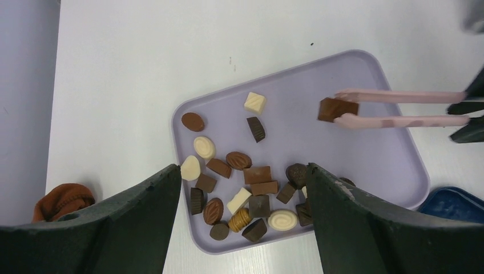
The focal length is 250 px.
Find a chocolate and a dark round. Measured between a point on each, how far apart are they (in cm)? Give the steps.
Chocolate: at (256, 127), depth ~ 34.0 cm
Dark round: at (219, 231), depth ~ 32.0 cm
Difference across the image ~ 14.5 cm
Depth difference = 34.0 - 32.0 = 2.0 cm
Total distance = sqrt(difference across the image**2 + depth difference**2) = sqrt(14.5**2 + 2.0**2) = 14.6 cm
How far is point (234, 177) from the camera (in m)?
0.34
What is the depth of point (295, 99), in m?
0.35
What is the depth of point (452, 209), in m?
0.29
